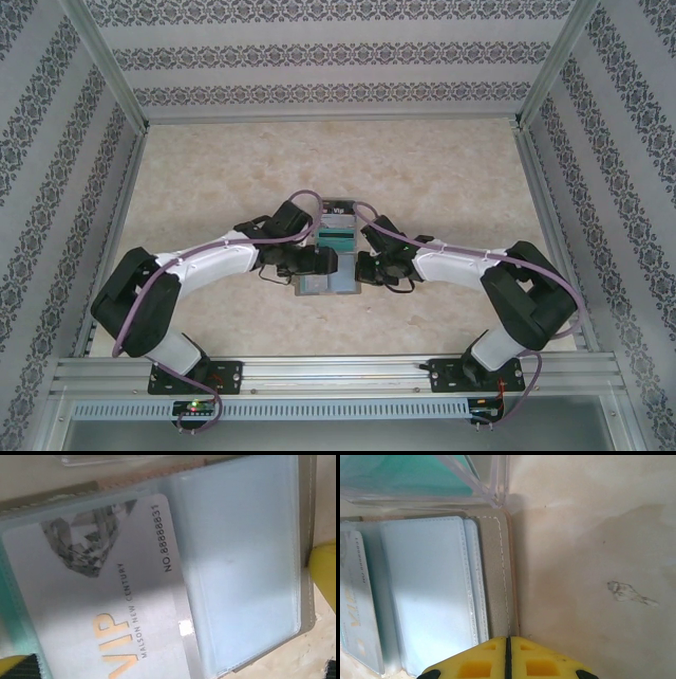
**Left or right of the gripper: the teal card at (1, 582)? Use a full sentence.**
Relative to my fingers, the teal card at (1, 582) is on my left.

**In the left-right direction, how far is the grey credit card at (106, 619) from the fingers? Use a full sentence.**
With respect to the gripper tips, the lateral displacement of the grey credit card at (106, 619) is 2.8 cm to the left.

**how to center the jaws on the card holder at (252, 545)? left or right, up or down, how much
Use a full sentence.**
Getting the TCP in line with the card holder at (252, 545) takes 3.1 cm to the right and 1.3 cm up.

**What's the depth to the card holder at (252, 545)? Use a full sentence.**
In this image, the depth of the card holder at (252, 545) is roughly 14.4 cm.

**With 1 cm more along my pointing direction, would I still be short of the grey credit card at (106, 619)? Yes or no?**
Yes.

**Would the gripper still be short of the teal card at (1, 582) after advancing 0.8 cm in the direction it points? Yes or no?**
Yes.

